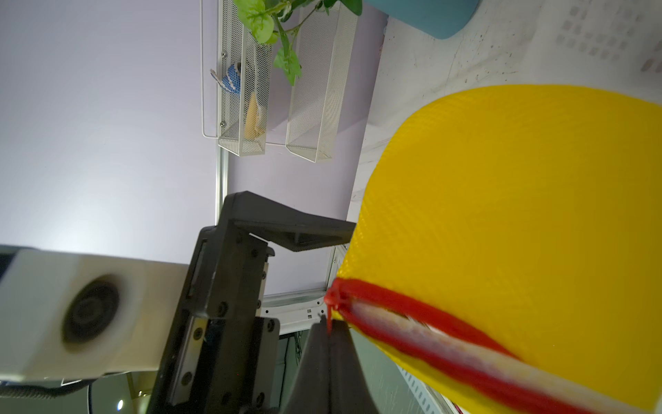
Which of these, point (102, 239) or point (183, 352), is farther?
point (102, 239)

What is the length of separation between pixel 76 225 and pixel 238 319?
2.292ft

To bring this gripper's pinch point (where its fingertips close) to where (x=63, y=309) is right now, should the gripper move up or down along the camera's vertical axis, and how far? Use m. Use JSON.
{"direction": "up", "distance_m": 0.020}

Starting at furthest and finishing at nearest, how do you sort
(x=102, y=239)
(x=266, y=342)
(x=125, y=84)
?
(x=102, y=239), (x=125, y=84), (x=266, y=342)

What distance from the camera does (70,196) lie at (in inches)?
21.28

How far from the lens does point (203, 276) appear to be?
13.3cm

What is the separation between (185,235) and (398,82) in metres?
0.691

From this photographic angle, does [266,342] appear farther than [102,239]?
No

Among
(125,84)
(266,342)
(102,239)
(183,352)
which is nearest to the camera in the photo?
(183,352)

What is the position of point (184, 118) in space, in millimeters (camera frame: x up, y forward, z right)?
(186, 554, -341)

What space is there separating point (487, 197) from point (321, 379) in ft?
0.225

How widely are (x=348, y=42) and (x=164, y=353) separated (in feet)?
1.809

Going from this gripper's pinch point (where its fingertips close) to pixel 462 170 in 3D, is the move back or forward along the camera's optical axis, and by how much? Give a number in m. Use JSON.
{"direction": "back", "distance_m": 0.022}

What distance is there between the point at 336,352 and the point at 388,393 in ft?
2.170

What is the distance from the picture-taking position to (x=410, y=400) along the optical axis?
0.510 metres

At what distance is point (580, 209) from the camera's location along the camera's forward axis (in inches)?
2.60

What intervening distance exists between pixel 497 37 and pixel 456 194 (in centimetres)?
42.4

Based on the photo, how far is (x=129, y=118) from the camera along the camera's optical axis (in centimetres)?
51.9

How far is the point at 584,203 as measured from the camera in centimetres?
6.6

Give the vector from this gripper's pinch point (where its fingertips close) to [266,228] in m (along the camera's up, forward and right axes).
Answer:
(0.036, 0.046, -0.038)

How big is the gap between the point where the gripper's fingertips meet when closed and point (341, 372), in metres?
0.029

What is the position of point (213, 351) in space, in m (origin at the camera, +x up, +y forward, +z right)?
(-0.082, 0.136, -0.067)

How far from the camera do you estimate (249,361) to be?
0.500 ft

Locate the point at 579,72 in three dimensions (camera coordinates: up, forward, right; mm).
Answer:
(118, 225, 246)

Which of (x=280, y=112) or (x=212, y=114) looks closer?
(x=212, y=114)

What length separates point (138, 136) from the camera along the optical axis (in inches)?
21.16

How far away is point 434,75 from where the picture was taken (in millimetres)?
460
